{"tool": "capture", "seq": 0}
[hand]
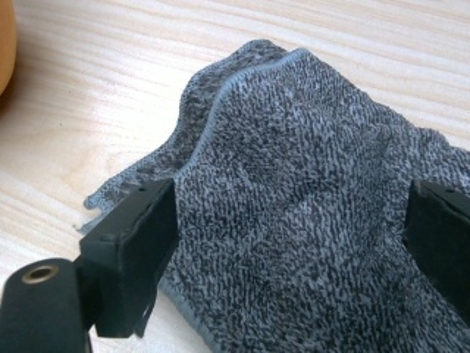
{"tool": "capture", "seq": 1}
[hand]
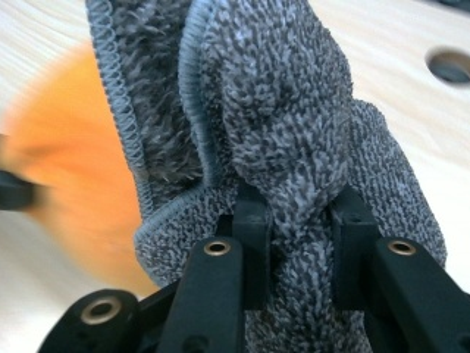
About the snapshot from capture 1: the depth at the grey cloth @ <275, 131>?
As far as I can tell, the grey cloth @ <275, 131> is 7.4 centimetres from the camera.
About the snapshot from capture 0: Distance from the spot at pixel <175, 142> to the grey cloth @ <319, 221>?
The spot at pixel <175, 142> lies at a distance from the grey cloth @ <319, 221> of about 8.0 centimetres.
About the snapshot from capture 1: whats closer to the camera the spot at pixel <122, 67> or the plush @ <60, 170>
Between the spot at pixel <122, 67> and the plush @ <60, 170>, the one more in the foreground is the spot at pixel <122, 67>.
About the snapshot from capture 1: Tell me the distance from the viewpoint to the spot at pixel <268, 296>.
The z-distance from the camera to the spot at pixel <268, 296> is 7.8 centimetres.
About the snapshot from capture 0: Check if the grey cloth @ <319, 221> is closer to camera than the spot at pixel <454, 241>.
No.
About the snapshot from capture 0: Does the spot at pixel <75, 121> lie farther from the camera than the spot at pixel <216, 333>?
Yes.
